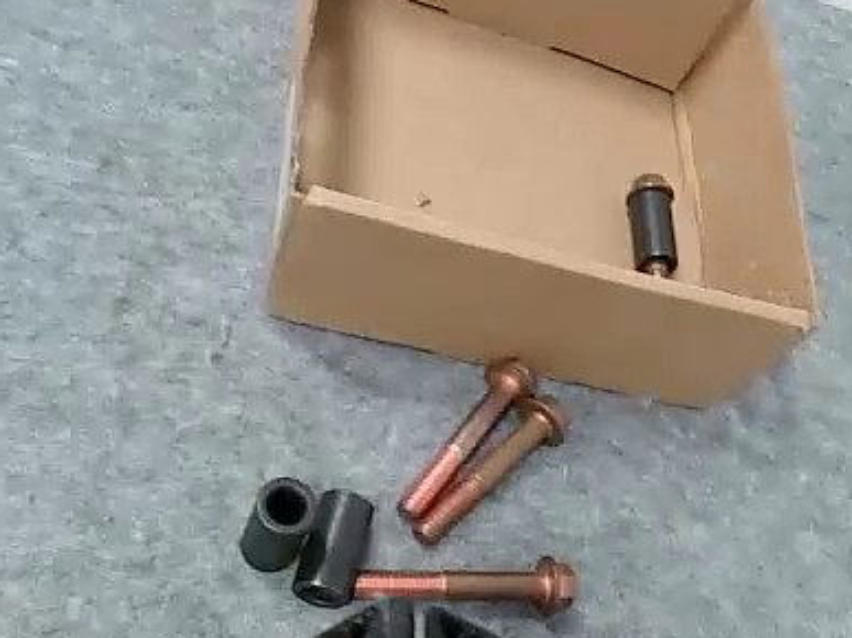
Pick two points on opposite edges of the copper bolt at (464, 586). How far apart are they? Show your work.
Real span ~ 7.0 cm
Edge pixels: (355, 586), (575, 586)
Apparent span = 575 - 355 = 220 px
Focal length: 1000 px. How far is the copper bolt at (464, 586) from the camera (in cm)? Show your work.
Depth = focal length * real span / apparent span = 1000 * 7.0 / 220 = 31.8 cm
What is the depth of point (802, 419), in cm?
39.2
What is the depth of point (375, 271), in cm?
30.3
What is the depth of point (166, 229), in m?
0.337
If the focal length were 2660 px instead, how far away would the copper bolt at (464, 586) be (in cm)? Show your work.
Depth = focal length * real span / apparent span = 2660 * 7.0 / 220 = 84.6 cm
